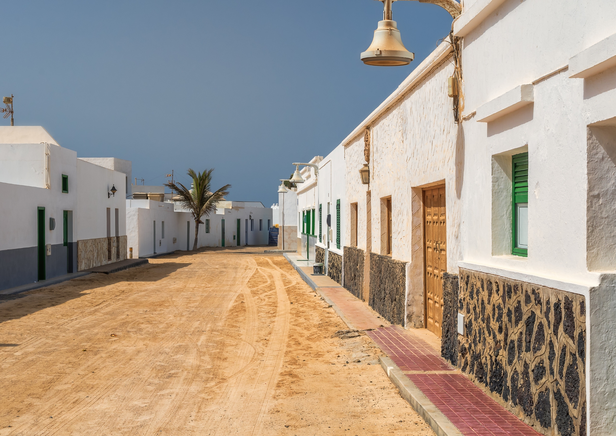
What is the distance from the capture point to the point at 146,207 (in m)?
30.0

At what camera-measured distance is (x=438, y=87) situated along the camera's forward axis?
24.8 feet

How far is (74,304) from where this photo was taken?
42.8 ft

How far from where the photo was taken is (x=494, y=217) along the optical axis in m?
5.51

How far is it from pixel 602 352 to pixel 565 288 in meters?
0.53

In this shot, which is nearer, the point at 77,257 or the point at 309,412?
the point at 309,412

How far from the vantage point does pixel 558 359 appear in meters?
4.12

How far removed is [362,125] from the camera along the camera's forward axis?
12.7 m

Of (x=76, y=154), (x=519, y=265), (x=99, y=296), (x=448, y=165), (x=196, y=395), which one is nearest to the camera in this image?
(x=519, y=265)

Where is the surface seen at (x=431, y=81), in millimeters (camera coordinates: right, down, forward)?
(1755, -1935, 7836)

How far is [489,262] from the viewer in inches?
223

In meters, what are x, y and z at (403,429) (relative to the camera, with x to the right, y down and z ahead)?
(0.86, 1.89, 4.93)

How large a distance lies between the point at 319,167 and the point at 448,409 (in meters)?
17.2

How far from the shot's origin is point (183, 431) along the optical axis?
16.3 ft

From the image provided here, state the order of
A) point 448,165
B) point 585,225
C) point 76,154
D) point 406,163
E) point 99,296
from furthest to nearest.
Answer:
point 76,154 > point 99,296 > point 406,163 > point 448,165 > point 585,225

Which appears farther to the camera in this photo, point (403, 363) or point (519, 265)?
point (403, 363)

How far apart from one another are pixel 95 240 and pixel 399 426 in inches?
768

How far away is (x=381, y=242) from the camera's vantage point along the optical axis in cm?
1133

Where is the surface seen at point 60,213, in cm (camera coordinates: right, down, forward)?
(-831, -14, 1852)

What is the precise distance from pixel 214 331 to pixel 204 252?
26783 millimetres

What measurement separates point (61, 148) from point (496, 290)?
16978 millimetres

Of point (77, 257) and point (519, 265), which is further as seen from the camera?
point (77, 257)

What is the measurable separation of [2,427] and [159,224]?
2796cm
